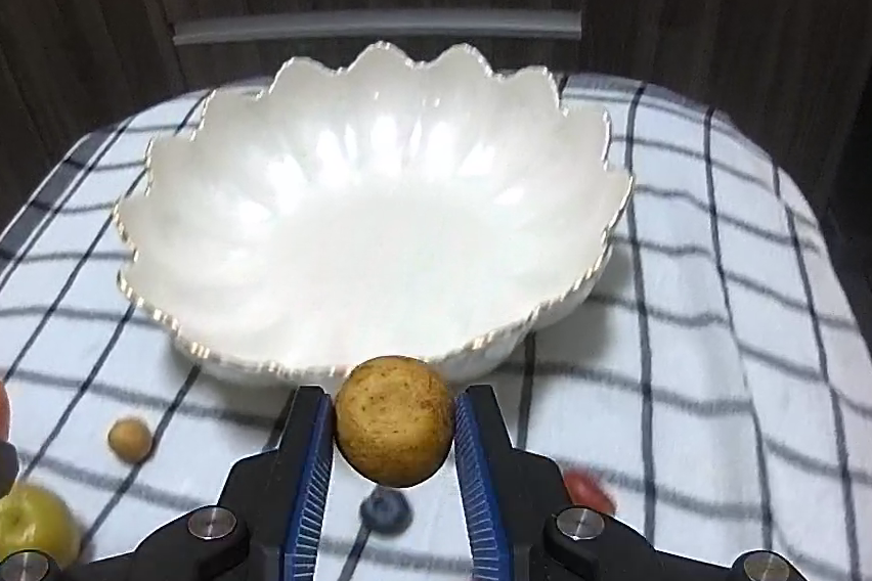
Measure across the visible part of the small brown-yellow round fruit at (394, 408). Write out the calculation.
True size ≈ 2.6 cm
Opposite edges: (394, 356), (394, 487)
Size in pixels = 487 - 356 = 131 px
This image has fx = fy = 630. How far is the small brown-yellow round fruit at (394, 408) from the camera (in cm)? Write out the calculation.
Depth = focal length · true size / size in pixels = 630 · 2.6 / 131 = 12.5 cm
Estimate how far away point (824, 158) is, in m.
0.764
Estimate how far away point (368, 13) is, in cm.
80.3
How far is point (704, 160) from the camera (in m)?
0.406
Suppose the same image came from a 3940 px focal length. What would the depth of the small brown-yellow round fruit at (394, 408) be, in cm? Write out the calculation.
Depth = focal length · true size / size in pixels = 3940 · 2.6 / 131 = 78.2 cm
